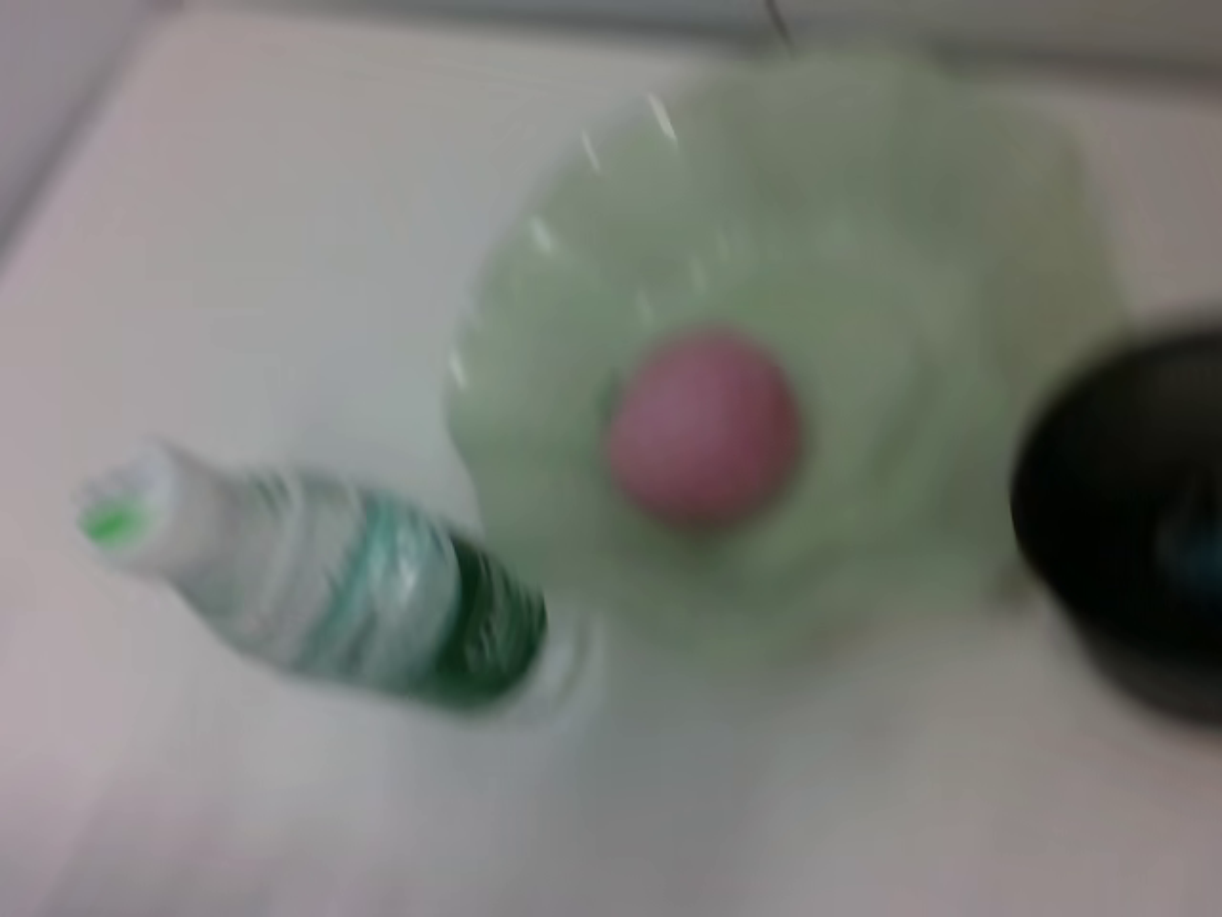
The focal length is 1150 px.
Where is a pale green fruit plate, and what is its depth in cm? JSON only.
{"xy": [850, 209], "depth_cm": 40.0}
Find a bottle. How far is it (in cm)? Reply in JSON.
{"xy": [325, 577], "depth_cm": 29.9}
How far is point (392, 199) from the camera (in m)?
0.515
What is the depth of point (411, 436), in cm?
46.3
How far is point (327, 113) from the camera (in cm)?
55.6
